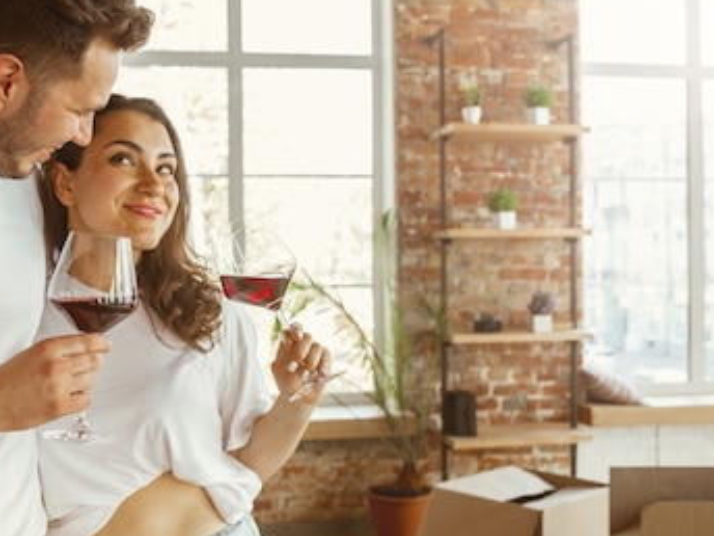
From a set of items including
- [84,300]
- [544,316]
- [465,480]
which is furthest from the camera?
[544,316]

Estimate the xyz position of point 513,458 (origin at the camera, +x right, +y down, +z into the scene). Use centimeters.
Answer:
(83, 100, 506)

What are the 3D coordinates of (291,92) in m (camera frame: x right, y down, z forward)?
(-0.36, -0.96, 5.22)

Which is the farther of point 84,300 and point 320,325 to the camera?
point 320,325

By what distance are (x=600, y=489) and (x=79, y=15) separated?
2.87 m

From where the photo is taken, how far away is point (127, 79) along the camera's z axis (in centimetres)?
503

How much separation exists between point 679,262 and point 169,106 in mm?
3090

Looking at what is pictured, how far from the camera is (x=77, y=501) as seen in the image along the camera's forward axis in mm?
1406

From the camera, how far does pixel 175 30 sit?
5082mm

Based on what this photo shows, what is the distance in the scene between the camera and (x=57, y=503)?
1402 mm

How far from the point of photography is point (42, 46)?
1.16 metres

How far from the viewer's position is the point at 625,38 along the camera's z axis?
5671mm

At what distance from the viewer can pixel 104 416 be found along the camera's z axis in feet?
4.83

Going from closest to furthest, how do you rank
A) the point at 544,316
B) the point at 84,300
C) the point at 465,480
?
the point at 84,300 < the point at 465,480 < the point at 544,316

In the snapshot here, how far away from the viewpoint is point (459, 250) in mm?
5038

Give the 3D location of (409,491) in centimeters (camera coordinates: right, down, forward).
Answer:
(26, 110, 469)

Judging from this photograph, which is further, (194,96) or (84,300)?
(194,96)

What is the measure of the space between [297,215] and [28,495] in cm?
394

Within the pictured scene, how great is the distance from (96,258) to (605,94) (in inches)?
193

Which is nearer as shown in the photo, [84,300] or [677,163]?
[84,300]

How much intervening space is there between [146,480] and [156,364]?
0.19 meters

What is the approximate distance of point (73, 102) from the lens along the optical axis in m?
1.22

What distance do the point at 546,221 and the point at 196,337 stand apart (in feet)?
12.5
